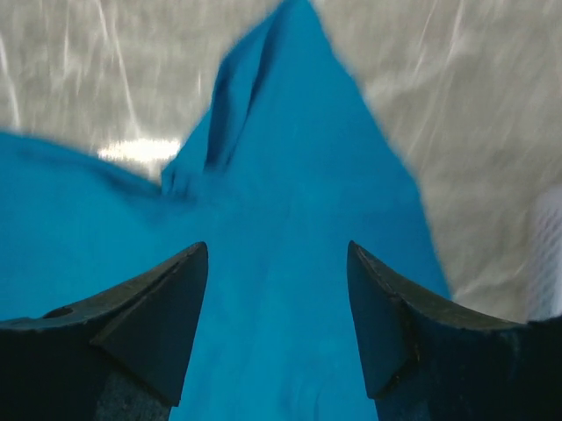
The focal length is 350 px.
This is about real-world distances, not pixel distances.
The distance of the spot at (205, 132) from the spot at (296, 310) is about 6.8 inches.
The distance of the spot at (307, 368) from the spot at (185, 276) is about 9.2 inches.
The distance of the spot at (480, 337) from the spot at (172, 332) is about 3.5 inches.
The camera sees the spot at (480, 337) at a depth of 1.7 inches.
Looking at the spot at (305, 150) and the spot at (185, 276), the camera sits closer to the spot at (185, 276).
Looking at the spot at (172, 332) and the spot at (205, 132), what sits nearer the lens is the spot at (172, 332).
Along the camera's viewing axis, the spot at (307, 368) is 12.3 inches out.
Seen from the camera, the spot at (296, 310) lies at a depth of 12.0 inches.
